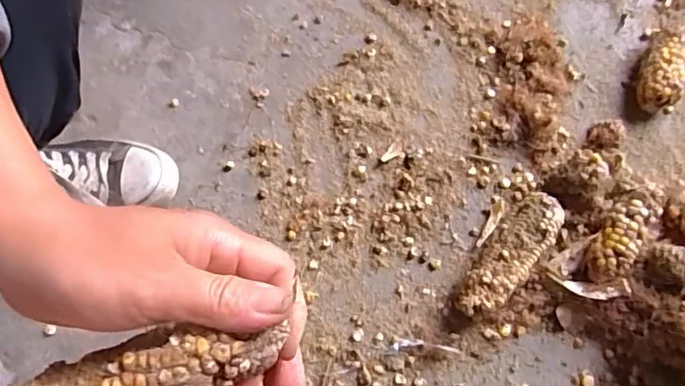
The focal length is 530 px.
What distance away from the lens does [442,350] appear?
0.49m

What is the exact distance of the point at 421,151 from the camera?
22.22 inches

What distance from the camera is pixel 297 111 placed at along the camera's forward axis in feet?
1.94

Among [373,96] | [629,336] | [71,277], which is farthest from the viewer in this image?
[373,96]

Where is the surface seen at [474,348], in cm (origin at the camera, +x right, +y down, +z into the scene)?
(12.2, 14.4, 49.1)

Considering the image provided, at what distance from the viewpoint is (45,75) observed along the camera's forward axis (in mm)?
316

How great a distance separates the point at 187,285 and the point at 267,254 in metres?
0.04

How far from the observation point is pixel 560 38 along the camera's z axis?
604 mm

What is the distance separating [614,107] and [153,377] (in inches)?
21.84

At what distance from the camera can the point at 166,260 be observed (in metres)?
0.20

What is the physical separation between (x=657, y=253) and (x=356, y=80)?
0.35 m

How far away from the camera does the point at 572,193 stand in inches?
20.18

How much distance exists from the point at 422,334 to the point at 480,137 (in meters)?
0.22

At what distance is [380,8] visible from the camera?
0.64 metres

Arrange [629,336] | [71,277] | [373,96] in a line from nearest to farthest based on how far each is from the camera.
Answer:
1. [71,277]
2. [629,336]
3. [373,96]

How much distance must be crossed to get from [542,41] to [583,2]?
0.09 m

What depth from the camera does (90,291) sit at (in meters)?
0.19

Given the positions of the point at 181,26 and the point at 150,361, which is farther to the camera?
the point at 181,26

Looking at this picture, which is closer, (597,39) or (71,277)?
(71,277)

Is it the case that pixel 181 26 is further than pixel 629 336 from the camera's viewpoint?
Yes

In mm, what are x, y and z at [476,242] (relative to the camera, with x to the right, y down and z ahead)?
(133, 49, 526)

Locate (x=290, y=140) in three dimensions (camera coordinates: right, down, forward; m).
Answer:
(-0.057, -0.057, 0.581)

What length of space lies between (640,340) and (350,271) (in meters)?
0.27
